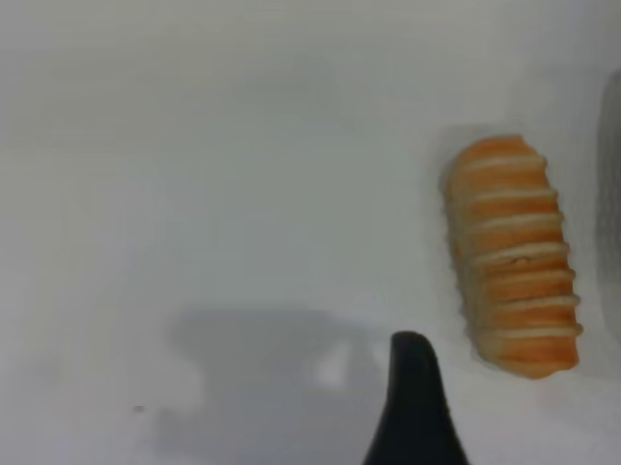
**Question:** Camera-to-bread at pixel (512, 254) range?
**Answer:** About 363 millimeters

**Question:** Camera-to-point (329, 322) range?
**Answer:** About 390 millimeters

**Question:** Camera-to-point (487, 124) range?
**Answer:** About 433 millimeters

**Question:** Camera-to-point (446, 291) range?
**Answer:** About 400 millimeters

**Question:** Camera-to-point (486, 42) range?
**Answer:** About 450 millimeters

